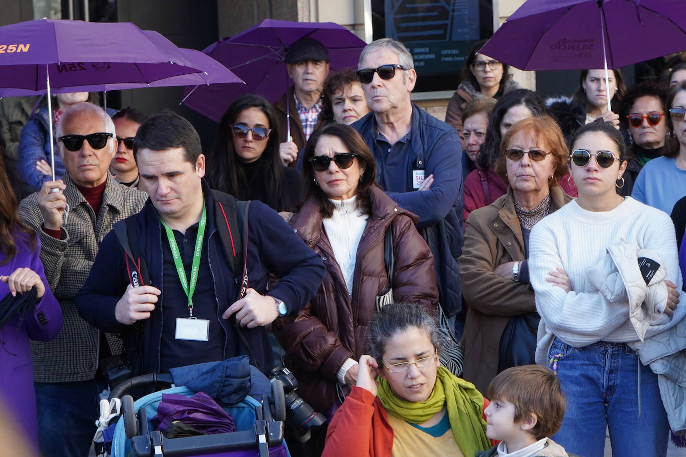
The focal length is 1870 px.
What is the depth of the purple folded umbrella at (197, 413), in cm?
659.4
